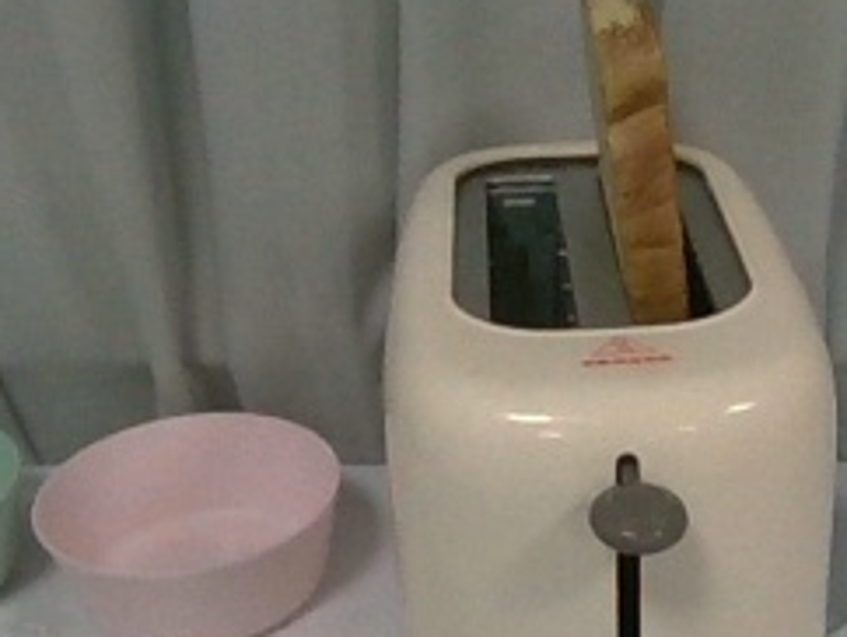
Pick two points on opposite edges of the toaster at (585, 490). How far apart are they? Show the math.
Physical size ≈ 12.1 cm
Endpoints: (390, 490), (831, 490)
Size in the image = 831 − 390 = 441 px
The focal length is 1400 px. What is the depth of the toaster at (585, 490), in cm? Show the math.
Distance = focal length × physical size ÷ size in the image = 1400 × 12.1 ÷ 441 = 38.4 cm
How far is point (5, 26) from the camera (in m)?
0.52
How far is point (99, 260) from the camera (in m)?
0.58
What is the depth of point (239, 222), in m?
0.56
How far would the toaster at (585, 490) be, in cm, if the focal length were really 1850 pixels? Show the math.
Distance = focal length × physical size ÷ size in the image = 1850 × 12.1 ÷ 441 = 50.8 cm
